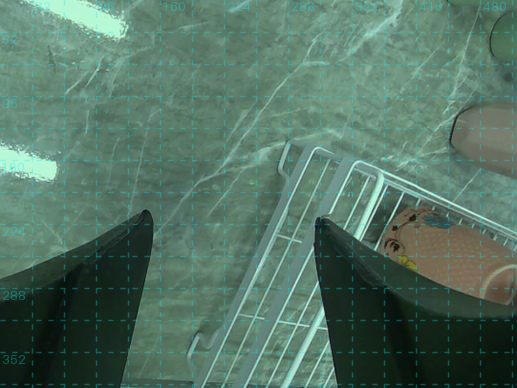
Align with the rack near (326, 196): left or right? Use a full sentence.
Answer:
With respect to the fingers, the rack near (326, 196) is located on the right.
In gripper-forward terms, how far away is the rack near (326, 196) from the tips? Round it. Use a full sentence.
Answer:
Only counting the approach direction, the rack near (326, 196) is forward of the fingertip plane by 3 inches.
